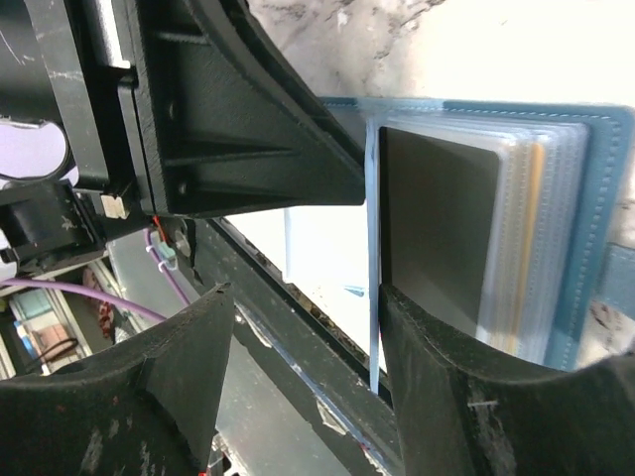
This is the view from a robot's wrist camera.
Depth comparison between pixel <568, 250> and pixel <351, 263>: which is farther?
Pixel <351, 263>
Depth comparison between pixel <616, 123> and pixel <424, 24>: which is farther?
Pixel <424, 24>
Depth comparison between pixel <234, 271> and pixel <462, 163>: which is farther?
Pixel <234, 271>
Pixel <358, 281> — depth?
22.3 centimetres
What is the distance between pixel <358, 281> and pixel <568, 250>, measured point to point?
11.4 centimetres
